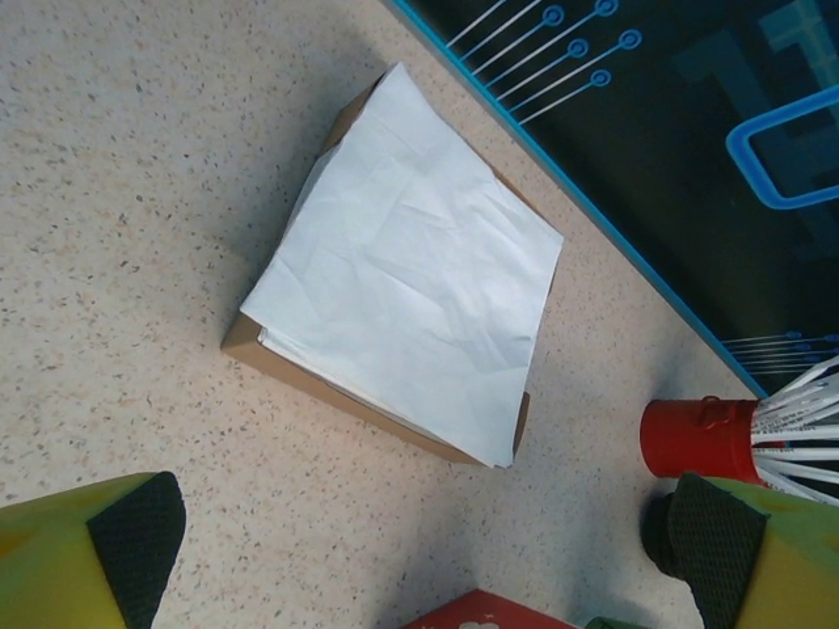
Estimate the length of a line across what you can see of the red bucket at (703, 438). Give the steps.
Actual size ≈ 11.2 cm
Edge pixels: (640, 433), (751, 442)
Apparent size = √((751 - 640)² + (442 - 433)²) = 111 px
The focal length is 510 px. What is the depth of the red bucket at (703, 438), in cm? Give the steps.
Distance from the camera = focal length × actual size / apparent size = 510 × 11.2 / 111 = 51.5 cm
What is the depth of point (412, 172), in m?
0.342
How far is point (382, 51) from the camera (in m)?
0.420
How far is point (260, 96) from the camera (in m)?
0.345
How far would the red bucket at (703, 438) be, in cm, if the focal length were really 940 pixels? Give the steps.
Distance from the camera = focal length × actual size / apparent size = 940 × 11.2 / 111 = 94.8 cm
